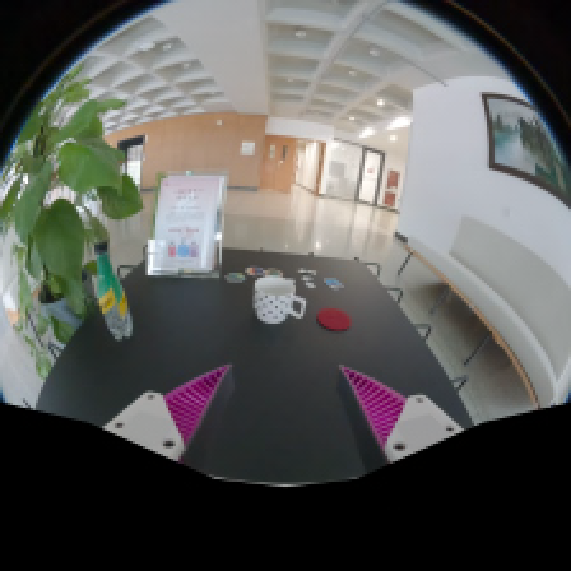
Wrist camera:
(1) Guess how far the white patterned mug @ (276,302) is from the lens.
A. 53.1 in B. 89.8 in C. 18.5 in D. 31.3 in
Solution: C
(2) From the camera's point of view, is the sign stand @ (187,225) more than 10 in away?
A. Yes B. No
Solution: A
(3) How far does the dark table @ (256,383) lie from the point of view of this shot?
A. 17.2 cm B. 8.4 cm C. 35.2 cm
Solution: C
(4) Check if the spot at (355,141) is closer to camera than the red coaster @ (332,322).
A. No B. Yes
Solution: A
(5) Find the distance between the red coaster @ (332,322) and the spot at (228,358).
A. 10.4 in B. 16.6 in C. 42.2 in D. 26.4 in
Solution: A
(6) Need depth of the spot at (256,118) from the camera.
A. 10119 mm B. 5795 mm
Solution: B
